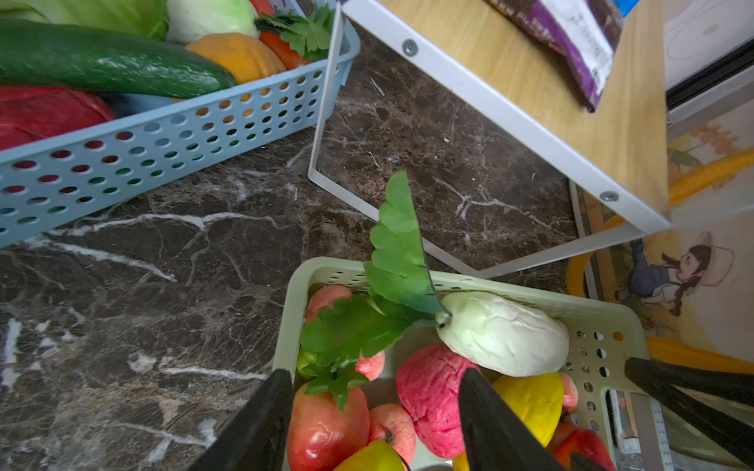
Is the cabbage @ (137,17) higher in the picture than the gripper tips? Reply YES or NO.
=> YES
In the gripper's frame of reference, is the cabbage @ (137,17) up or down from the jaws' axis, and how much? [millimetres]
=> up: 129 millimetres
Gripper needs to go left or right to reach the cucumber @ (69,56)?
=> left
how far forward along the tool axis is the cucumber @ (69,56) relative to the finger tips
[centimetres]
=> approx. 10.3 centimetres
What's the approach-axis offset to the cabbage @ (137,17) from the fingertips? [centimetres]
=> approx. 14.7 centimetres
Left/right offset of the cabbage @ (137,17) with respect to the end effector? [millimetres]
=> left: 146 millimetres
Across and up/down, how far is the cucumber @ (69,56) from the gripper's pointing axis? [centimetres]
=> left: 15.7 centimetres, up: 10.5 centimetres
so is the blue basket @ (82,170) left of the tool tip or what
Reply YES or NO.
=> YES
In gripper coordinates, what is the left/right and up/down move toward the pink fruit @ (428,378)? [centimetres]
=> right: 4.1 centimetres, down: 8.2 centimetres
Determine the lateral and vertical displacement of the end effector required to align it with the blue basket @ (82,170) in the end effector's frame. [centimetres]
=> left: 17.7 centimetres, up: 4.9 centimetres
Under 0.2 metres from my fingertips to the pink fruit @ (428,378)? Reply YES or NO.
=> YES
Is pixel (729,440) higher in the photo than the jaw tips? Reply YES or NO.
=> NO
